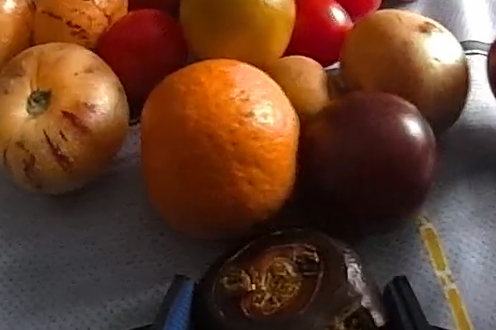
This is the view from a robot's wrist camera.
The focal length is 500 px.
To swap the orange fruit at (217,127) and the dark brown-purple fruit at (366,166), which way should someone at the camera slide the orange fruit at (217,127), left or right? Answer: right
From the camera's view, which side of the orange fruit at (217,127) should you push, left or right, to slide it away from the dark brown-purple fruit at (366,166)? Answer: right
